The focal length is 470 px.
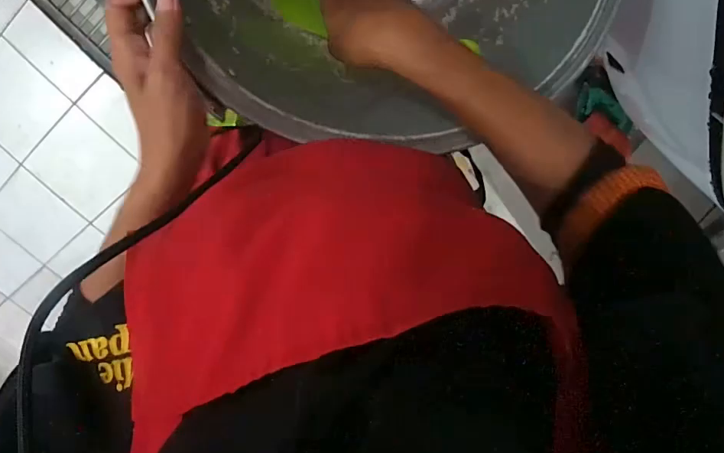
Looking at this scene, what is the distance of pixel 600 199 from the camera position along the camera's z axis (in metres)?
0.260

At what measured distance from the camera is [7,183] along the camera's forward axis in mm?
1178

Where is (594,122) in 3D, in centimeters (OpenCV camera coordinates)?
(38.5, -14.1, 68.0)

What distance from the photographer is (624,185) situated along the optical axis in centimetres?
25.6

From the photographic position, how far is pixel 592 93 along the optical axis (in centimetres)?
65.7

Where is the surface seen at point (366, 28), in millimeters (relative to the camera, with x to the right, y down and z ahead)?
(8, -132, 301)

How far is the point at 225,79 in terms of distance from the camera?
309 mm

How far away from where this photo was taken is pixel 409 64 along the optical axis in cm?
29.8

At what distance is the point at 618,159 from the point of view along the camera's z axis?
299 mm

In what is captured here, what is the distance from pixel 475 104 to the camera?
297mm

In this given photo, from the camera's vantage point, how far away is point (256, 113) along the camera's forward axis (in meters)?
0.322
